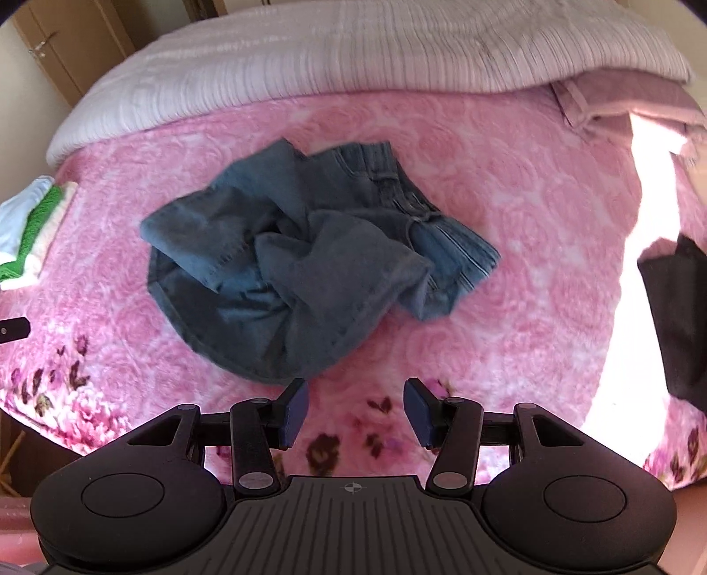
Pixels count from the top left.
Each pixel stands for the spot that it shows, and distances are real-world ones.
Prompt: The spot at x=176, y=274 and the spot at x=311, y=165: distance? A rough figure will do.
Response: 30 centimetres

Prompt: Find the depth of the pink rose-patterned bedspread near x=530, y=212. A rough figure will do.
Response: 47 centimetres

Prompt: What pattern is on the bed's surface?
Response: It has a floral pattern of roses.

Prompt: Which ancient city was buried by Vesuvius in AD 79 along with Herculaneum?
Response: Pompeii

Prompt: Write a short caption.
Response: A robotic gripper faces a rumpled denim garment on a floral bed.

Prompt: the spot at x=463, y=136 vs the spot at x=127, y=162, which is further away
Response: the spot at x=127, y=162

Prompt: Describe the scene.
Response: A crumpled blue denim garment lies on a bed with a pink floral bedspread. A rolled-up pale striped cover stretches across the far side, with folded cloths at the left and a dark cloth at the right. Two black gripper jaws reach in from the bottom, and a bright strip of sunlight falls across the right side.

Prompt: depth check: the spot at x=311, y=165 vs the spot at x=198, y=310, which is farther
Response: the spot at x=311, y=165

